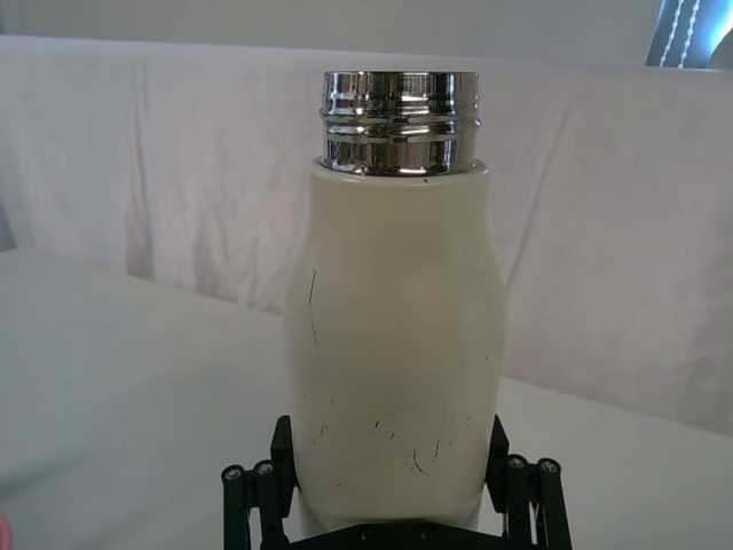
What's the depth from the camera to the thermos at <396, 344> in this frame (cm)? 11.7 cm
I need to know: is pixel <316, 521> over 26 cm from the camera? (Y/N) N
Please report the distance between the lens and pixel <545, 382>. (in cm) 52.1 cm
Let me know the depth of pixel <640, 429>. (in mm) 413 mm
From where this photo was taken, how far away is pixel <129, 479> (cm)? 31.7 cm
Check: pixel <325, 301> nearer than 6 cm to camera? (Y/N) N
